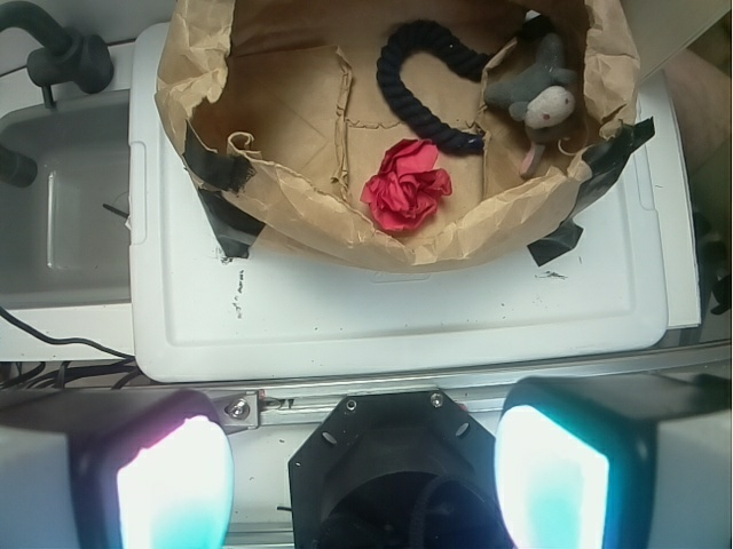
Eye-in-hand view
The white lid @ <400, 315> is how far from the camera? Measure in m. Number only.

0.27

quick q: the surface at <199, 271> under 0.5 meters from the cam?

yes

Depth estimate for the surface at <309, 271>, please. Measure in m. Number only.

0.28

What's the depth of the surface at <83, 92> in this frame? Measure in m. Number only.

0.31

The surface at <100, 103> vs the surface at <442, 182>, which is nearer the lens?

surface at <442, 182>

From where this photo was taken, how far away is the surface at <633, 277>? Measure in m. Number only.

0.27

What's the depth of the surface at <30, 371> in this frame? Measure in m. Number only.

0.29

